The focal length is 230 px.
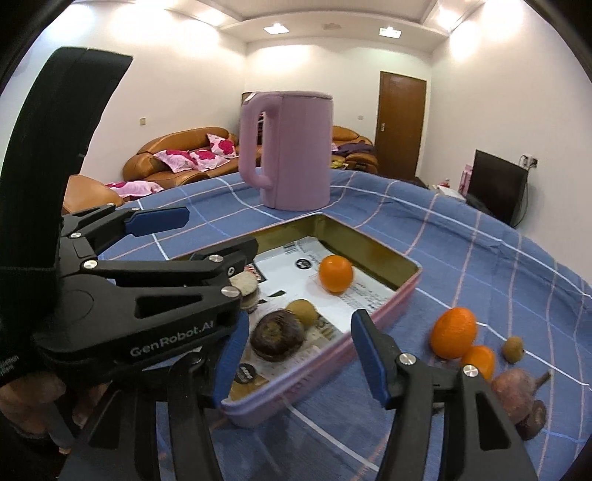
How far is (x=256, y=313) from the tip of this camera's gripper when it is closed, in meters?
0.083

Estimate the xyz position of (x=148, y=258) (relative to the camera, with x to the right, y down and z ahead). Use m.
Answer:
(-0.204, 0.005, 0.260)

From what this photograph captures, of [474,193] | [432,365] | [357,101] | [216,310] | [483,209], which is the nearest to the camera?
[216,310]

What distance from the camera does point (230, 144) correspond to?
2831 mm

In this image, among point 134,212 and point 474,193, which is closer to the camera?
point 134,212

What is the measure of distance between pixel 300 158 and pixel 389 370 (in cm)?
35.6

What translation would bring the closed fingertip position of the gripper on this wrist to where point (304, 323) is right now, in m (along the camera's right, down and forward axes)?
(0.004, 0.018, 0.046)

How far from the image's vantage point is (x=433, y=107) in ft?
9.019

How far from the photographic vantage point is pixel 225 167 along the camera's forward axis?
232.8cm

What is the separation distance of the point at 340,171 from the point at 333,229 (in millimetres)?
258

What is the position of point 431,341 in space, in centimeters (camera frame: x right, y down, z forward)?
(11.3, 7.4, 16.0)

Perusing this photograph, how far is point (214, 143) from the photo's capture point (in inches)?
103.80

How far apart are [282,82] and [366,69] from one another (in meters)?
1.579

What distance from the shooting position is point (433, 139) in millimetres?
2920

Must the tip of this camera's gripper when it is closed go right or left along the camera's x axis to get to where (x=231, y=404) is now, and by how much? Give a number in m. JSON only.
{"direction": "left", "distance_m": 0.034}

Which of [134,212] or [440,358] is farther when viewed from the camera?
[440,358]

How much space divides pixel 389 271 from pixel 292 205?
0.751ft

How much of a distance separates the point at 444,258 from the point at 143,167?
247.7 centimetres

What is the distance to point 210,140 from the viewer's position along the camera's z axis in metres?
2.648

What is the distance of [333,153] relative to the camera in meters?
3.152

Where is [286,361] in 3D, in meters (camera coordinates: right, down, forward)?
(-0.009, 0.082, 0.160)

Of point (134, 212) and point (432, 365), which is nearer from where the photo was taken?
point (134, 212)

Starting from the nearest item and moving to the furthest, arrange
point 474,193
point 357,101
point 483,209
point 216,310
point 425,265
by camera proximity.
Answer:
point 216,310, point 425,265, point 483,209, point 474,193, point 357,101

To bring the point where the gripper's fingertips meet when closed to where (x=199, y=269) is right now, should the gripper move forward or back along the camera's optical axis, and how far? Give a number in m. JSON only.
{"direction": "back", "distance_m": 0.039}

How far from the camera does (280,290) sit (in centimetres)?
22.7

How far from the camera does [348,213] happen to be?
1.299 ft

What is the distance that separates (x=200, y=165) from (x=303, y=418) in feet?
8.194
